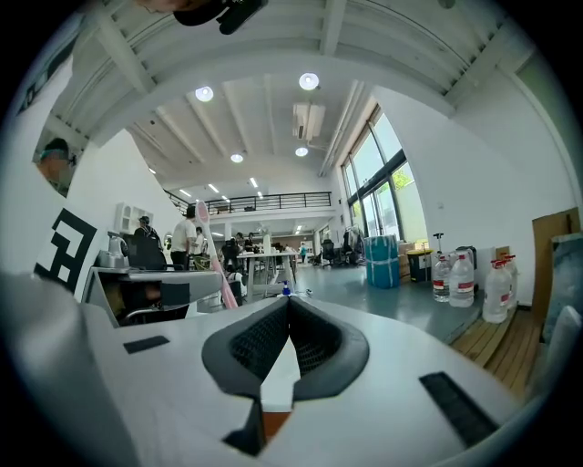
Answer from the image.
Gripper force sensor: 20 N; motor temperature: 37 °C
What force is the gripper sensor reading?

The gripper force sensor reads 20 N.

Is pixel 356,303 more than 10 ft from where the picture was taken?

no

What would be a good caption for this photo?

Gripper's view of a bright, high-ceilinged workspace

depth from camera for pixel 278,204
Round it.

Roughly 21 ft.

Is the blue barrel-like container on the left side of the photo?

No, it is on the right side of the photo.

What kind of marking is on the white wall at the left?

A blocky black geometric pattern

